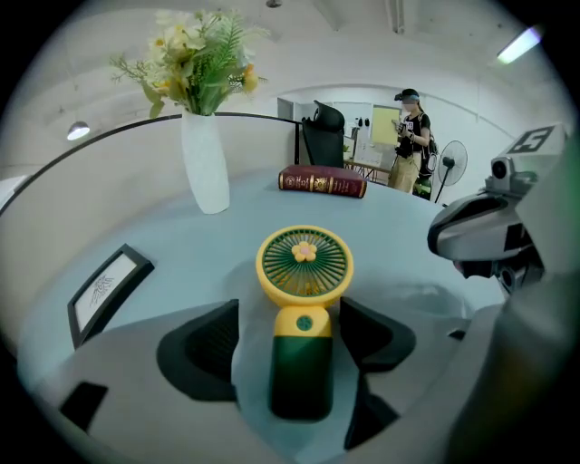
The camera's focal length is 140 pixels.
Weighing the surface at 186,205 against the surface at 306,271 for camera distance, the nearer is the surface at 306,271.
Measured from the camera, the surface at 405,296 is 4.4 in away.
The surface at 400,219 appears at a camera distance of 9.5 in.
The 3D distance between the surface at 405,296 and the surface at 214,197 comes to 12.6 in.
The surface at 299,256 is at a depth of 4.4 in.
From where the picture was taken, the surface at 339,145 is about 35.4 in away.
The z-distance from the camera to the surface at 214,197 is 9.1 in.
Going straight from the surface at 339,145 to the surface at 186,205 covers 42.0 in.
